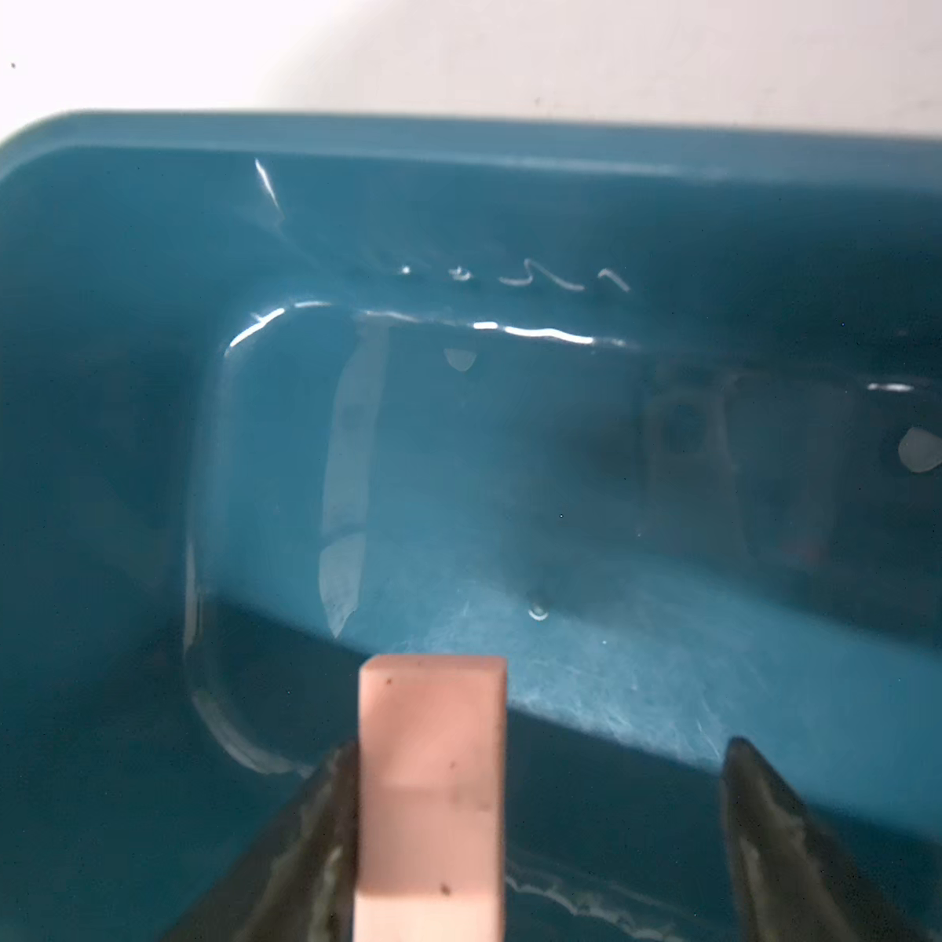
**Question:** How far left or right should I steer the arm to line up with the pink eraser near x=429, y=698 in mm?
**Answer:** 18 mm left, roughly.

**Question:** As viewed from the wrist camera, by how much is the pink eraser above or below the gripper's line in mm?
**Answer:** 19 mm up in the tool frame.

